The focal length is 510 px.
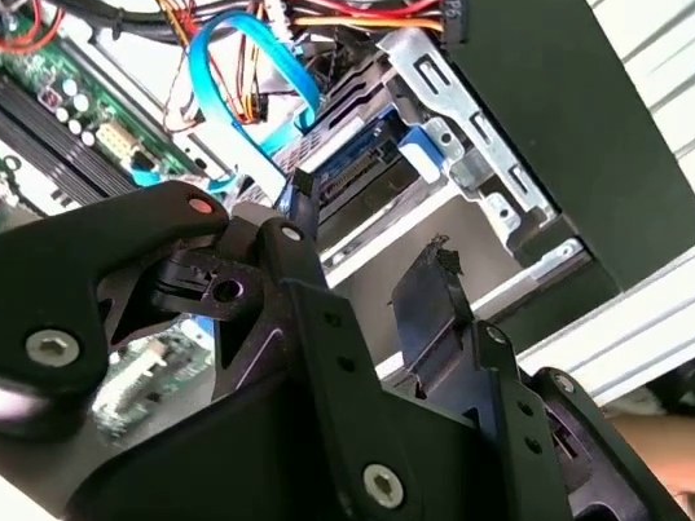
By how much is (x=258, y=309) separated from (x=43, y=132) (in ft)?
0.86

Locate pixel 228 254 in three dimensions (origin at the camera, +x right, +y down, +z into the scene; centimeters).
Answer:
(-2.5, -0.1, 10.5)

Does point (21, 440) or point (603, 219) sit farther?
point (603, 219)

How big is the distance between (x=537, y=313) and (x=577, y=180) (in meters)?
0.05

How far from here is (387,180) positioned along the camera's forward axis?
18.3 cm

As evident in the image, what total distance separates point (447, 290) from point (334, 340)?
0.06 m

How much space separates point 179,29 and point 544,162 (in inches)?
6.62

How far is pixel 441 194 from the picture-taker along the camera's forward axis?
0.606 ft

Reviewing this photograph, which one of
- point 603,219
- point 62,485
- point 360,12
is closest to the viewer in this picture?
point 62,485

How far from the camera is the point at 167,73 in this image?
30.0 cm

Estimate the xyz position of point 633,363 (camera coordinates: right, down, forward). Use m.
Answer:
(0.239, 0.087, 0.429)

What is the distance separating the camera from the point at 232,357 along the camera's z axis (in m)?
0.11

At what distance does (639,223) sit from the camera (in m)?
0.17

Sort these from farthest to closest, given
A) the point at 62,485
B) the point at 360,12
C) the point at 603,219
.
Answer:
the point at 603,219, the point at 360,12, the point at 62,485

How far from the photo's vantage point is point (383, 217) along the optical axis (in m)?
0.19

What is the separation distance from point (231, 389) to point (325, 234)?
0.337 ft

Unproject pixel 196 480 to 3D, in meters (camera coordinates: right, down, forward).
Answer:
(-0.018, 0.026, 0.060)

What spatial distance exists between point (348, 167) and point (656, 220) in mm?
104

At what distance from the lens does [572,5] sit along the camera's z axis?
0.458 ft

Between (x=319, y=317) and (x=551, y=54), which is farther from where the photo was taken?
(x=551, y=54)

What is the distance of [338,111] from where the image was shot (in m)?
0.22

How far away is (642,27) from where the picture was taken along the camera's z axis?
11.89 inches

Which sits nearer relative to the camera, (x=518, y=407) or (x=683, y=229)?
(x=518, y=407)
